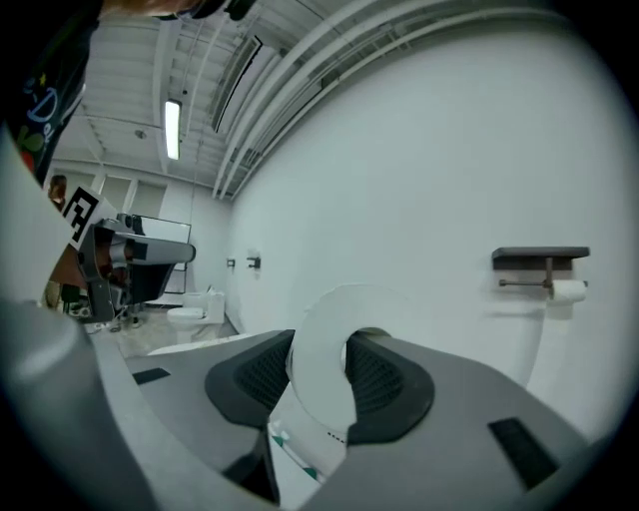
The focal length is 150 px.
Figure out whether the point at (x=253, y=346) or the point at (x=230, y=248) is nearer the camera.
It looks like the point at (x=253, y=346) is nearer.
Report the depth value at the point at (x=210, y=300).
About 4.2ft.
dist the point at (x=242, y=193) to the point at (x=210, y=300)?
Estimated: 6.5ft.
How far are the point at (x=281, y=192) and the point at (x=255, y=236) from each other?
roughly 1.9ft
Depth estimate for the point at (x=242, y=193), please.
Approximately 8.0ft.
